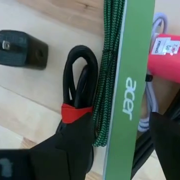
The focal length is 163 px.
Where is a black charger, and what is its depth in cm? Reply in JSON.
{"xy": [21, 48], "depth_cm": 14.3}
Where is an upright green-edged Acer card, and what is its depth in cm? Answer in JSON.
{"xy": [133, 79], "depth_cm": 8.7}
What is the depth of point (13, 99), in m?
0.189
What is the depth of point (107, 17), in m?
0.158
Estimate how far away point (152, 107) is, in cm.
16.1
